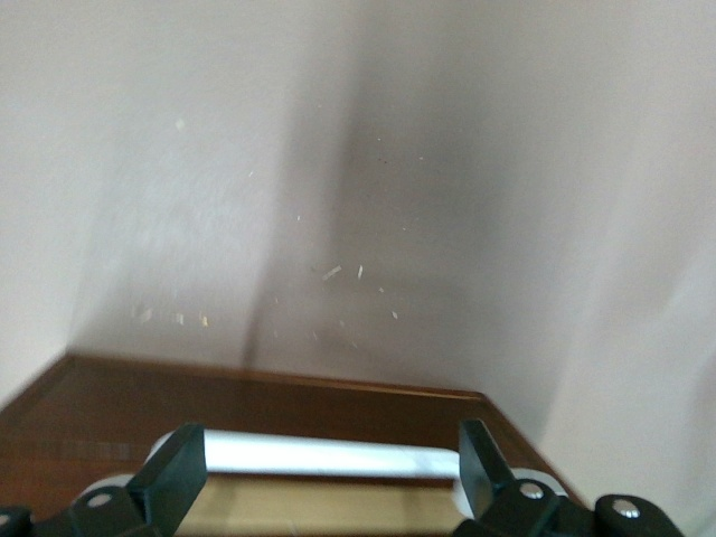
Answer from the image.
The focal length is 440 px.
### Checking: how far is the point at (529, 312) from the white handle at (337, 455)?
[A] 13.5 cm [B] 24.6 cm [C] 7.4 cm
[B]

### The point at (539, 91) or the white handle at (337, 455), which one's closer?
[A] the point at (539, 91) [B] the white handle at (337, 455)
[B]

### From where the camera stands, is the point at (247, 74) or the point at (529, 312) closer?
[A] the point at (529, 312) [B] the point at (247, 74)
[B]

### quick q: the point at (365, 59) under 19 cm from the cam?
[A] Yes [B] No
[B]

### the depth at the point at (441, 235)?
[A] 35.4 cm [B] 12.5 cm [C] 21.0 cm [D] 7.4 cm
[A]

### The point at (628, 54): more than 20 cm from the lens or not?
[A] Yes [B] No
[A]

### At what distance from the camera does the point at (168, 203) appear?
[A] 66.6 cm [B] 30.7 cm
[B]

